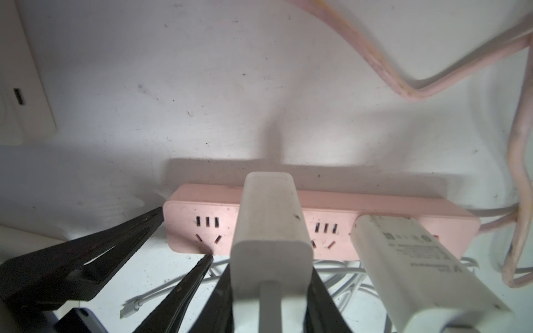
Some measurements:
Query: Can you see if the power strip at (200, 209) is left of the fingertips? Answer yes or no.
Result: yes
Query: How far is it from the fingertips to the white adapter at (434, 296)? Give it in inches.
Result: It's 2.9 in.
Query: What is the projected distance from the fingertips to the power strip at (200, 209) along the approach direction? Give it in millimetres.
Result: I'd say 33 mm.
